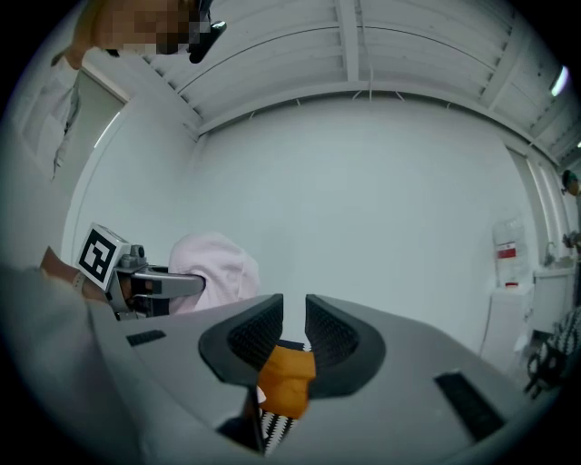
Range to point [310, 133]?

Close to 1043 mm.

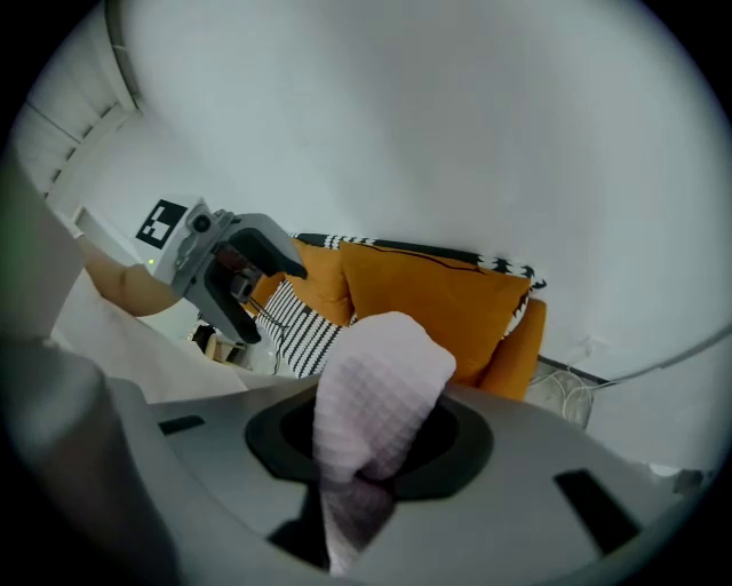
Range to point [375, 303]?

Close to 511 mm.

